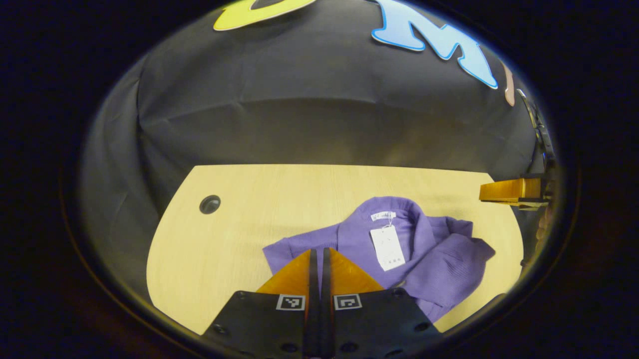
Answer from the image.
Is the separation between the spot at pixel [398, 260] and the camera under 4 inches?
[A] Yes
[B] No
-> B
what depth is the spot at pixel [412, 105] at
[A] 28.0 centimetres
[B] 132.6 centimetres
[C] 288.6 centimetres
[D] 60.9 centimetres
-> A
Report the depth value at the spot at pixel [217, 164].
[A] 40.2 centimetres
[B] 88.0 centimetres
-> A
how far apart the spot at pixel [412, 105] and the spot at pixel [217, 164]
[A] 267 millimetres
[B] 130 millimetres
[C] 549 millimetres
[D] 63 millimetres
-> C
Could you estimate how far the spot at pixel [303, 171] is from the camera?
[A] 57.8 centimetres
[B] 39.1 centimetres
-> B
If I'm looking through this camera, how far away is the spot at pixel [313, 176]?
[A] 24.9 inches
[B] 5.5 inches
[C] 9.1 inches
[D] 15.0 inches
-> D
